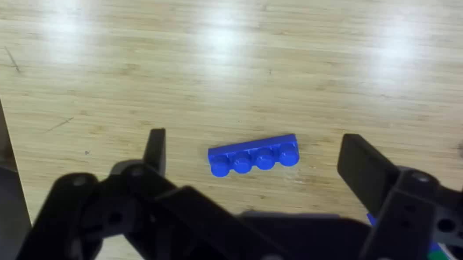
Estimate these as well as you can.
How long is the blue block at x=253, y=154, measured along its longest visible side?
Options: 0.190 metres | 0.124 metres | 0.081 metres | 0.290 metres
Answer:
0.124 metres
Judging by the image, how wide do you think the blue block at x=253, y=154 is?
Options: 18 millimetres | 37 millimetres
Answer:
37 millimetres
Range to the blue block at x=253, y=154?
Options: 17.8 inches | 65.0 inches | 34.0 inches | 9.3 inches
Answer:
17.8 inches
